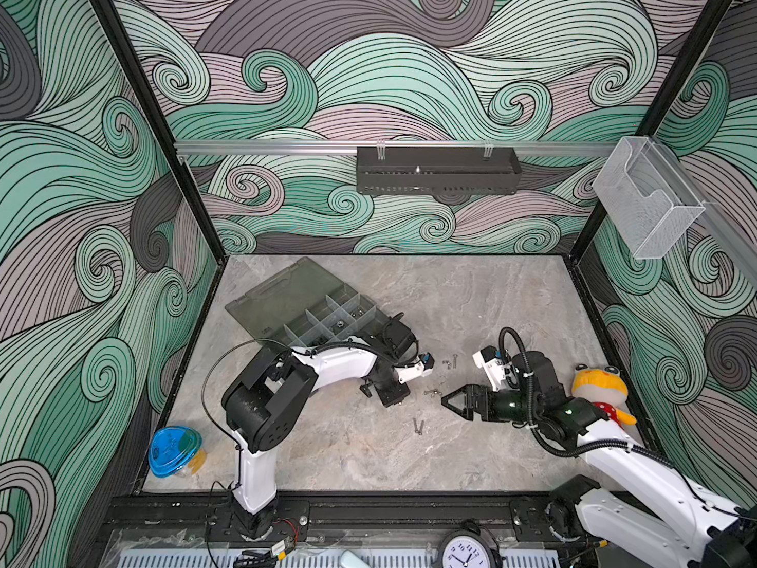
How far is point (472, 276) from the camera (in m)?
1.187
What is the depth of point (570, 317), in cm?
108.0
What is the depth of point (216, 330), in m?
1.053
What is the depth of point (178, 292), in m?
1.033
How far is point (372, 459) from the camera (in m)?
0.832
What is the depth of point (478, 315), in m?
1.086
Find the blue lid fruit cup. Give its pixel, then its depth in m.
(175, 451), 0.742 m
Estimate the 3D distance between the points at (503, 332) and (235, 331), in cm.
72.8
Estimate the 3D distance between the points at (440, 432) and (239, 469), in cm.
46.7
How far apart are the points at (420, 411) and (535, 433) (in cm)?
33.0
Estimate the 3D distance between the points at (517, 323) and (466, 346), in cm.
17.3
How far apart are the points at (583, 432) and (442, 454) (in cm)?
36.2
